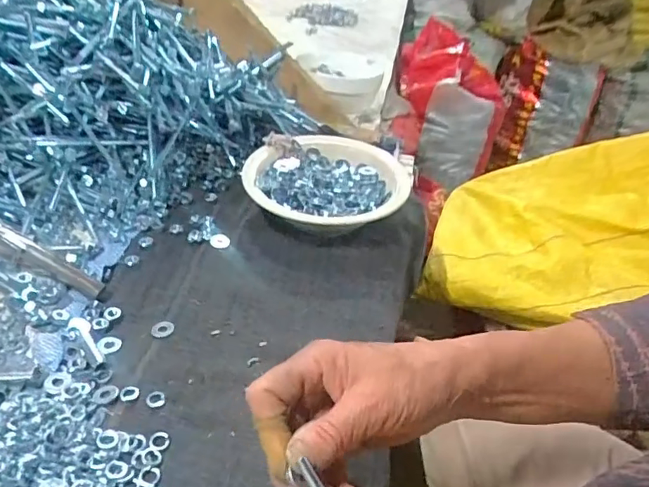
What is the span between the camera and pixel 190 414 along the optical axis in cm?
36.9

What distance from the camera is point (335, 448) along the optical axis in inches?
10.48

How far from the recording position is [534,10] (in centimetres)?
157.8

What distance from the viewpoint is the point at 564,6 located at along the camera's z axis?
5.188ft

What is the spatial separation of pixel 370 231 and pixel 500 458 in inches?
9.96

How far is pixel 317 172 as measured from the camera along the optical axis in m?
0.62

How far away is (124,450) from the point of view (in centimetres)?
33.6

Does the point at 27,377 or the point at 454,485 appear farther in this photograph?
the point at 454,485

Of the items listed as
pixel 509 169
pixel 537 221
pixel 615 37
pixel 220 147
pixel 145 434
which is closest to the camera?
pixel 145 434

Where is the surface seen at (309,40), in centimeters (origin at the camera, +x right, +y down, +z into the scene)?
(-3.7, -42.2, 121.6)

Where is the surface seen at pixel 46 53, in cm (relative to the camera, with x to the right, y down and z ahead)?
(-28.8, -19.2, 57.2)

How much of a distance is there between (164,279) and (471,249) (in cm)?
46.0

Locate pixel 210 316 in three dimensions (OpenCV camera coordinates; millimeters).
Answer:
(-99, 65, 456)

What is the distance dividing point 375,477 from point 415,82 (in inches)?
37.05

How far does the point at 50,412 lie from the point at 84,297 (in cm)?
12.8

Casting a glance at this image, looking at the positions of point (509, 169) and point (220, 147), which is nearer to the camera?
point (220, 147)

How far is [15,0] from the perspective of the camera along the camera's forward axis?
561mm

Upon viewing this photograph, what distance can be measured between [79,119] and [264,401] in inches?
17.44

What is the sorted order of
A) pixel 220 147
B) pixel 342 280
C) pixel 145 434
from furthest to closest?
pixel 220 147, pixel 342 280, pixel 145 434

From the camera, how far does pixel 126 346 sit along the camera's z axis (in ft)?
1.37

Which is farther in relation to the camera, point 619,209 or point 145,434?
point 619,209

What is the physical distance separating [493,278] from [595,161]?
0.30 meters

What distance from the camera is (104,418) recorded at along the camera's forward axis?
357 millimetres
